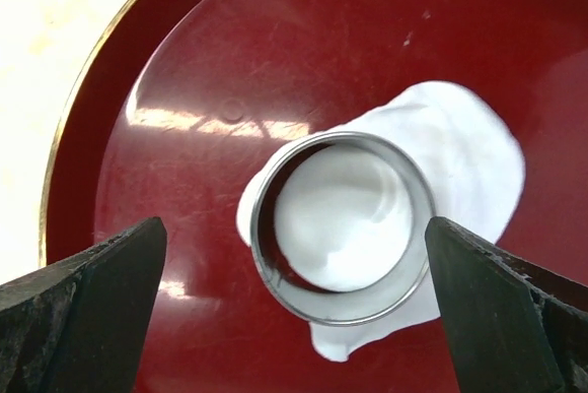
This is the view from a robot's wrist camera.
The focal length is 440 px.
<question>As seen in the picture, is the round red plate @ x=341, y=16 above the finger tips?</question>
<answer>yes</answer>
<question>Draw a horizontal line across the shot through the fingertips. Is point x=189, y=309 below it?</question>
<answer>yes</answer>
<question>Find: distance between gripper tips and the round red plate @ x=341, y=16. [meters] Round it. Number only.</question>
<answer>0.10</answer>
